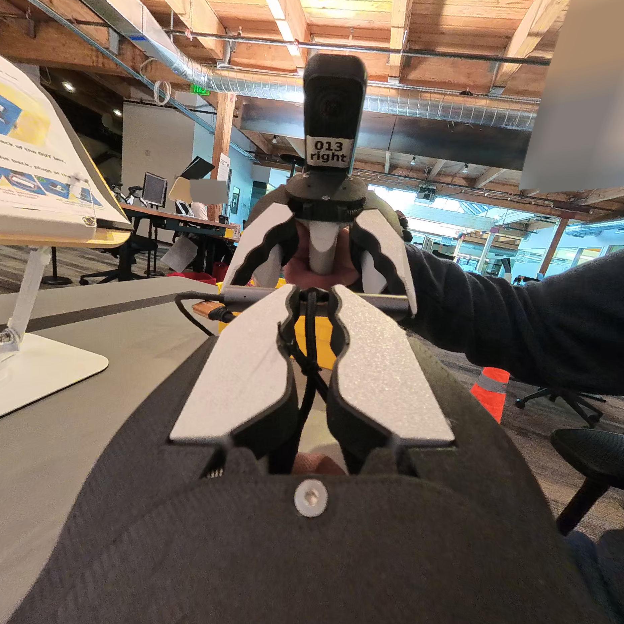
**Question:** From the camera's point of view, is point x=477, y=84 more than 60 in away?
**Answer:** yes

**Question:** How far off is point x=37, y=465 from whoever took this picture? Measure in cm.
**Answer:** I'd say 20.9 cm.

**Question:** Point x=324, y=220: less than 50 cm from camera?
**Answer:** yes

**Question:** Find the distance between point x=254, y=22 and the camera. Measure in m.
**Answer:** 3.525 m from the camera.

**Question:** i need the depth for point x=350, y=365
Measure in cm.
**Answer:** Estimated at 8.2 cm.

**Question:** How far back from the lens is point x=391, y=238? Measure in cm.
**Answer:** It's roughly 19.8 cm from the lens.

